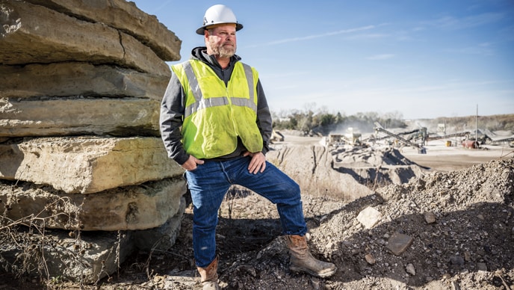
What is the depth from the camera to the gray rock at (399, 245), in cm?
299.2
